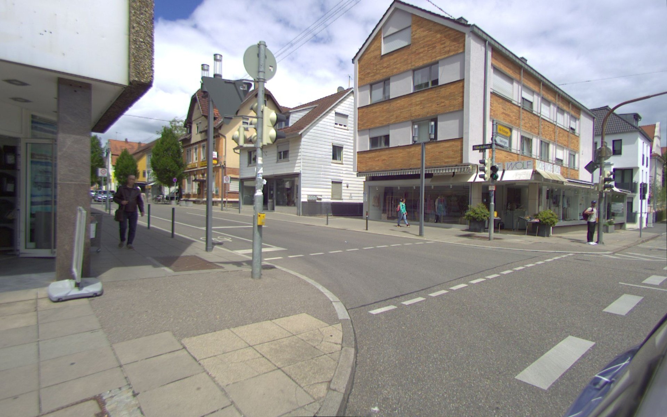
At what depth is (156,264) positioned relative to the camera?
651cm

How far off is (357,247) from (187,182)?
130 ft

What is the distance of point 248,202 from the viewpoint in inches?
1309

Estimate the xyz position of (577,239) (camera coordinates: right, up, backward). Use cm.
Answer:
(1079, -148, -1499)

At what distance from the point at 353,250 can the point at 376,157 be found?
40.9 ft

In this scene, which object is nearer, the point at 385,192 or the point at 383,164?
the point at 383,164

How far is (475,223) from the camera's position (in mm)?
16829

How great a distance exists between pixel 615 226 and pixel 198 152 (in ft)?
134

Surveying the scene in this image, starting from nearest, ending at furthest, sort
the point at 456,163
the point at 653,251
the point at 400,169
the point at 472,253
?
the point at 472,253 → the point at 653,251 → the point at 456,163 → the point at 400,169

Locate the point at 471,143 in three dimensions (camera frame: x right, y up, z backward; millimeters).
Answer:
(6898, 2838, -16707)

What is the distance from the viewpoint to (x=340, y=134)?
2780 cm

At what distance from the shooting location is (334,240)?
11.9 m

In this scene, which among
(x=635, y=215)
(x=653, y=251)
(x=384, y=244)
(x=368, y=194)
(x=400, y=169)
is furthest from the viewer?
(x=635, y=215)

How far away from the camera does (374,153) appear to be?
21.4m

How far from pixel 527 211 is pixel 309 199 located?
14.2 m

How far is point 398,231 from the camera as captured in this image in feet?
52.3

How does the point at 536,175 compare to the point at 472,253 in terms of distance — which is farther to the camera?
the point at 536,175

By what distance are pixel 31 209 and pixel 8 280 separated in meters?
2.46

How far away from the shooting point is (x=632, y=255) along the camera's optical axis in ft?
35.1

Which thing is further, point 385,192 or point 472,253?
point 385,192

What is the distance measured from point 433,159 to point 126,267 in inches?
611

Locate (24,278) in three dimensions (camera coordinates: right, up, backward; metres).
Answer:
(-4.51, -1.06, -5.11)

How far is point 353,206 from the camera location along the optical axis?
28.9 meters
